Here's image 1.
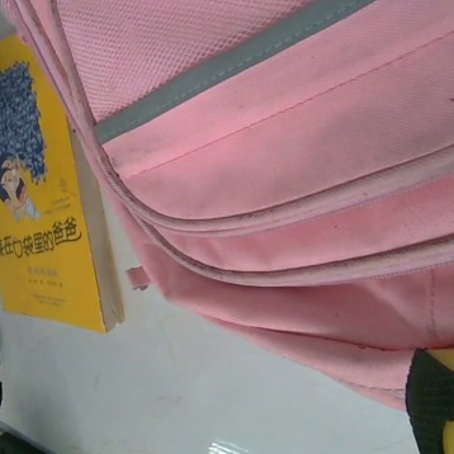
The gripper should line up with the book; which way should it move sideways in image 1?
left
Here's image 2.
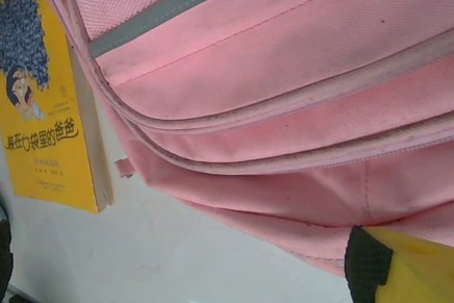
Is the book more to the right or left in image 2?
left
